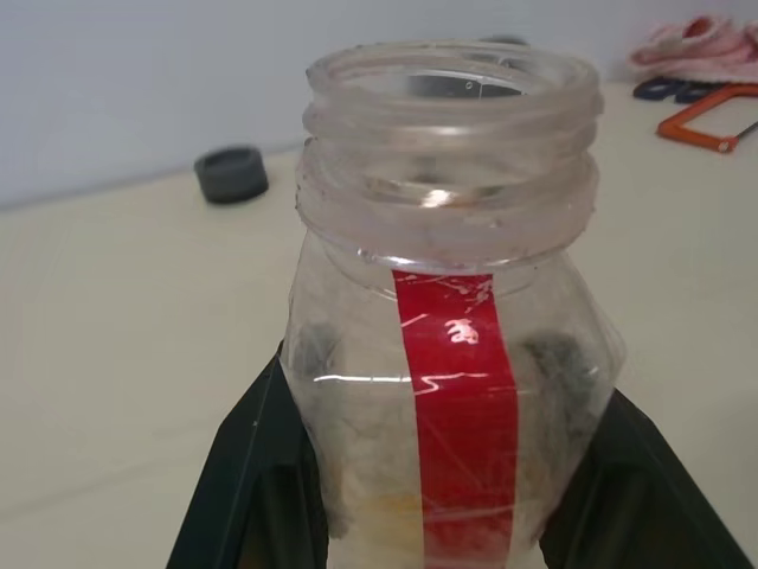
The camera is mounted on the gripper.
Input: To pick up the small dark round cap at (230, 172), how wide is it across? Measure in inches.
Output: around 2.3 inches
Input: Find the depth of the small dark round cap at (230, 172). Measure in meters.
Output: around 0.411 meters
